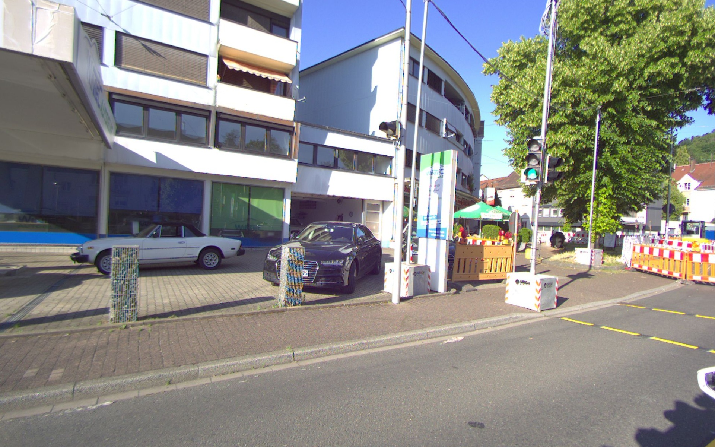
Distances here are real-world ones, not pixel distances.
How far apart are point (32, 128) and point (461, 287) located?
48.0 ft

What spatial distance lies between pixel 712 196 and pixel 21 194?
312 ft

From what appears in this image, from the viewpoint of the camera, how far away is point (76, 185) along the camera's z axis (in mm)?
13740

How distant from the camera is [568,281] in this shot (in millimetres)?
10513

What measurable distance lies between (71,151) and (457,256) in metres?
13.7

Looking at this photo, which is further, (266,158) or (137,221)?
(266,158)

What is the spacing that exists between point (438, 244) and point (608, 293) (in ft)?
15.8

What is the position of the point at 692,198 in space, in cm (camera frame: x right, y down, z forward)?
(6433, -520, 7111)

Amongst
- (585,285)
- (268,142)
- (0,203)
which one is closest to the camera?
(585,285)

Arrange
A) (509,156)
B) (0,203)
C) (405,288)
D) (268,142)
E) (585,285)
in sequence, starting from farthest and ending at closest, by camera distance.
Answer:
(268,142)
(509,156)
(0,203)
(585,285)
(405,288)

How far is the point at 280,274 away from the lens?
6009mm

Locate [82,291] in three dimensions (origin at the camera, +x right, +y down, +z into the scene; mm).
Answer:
(-5017, 1126, 6633)

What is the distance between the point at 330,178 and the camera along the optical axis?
19075 mm

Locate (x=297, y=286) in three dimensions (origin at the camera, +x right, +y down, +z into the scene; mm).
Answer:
(-1318, 1211, 7674)

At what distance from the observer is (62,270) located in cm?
896

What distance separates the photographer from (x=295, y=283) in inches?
244

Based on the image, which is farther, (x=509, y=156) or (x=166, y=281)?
(x=509, y=156)

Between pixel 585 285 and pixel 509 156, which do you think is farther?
pixel 509 156

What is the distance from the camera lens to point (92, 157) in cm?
1335

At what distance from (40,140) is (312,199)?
51.2 ft

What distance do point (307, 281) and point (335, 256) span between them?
2.44ft

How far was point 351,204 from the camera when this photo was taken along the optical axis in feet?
76.5

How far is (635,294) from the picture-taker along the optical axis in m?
9.37
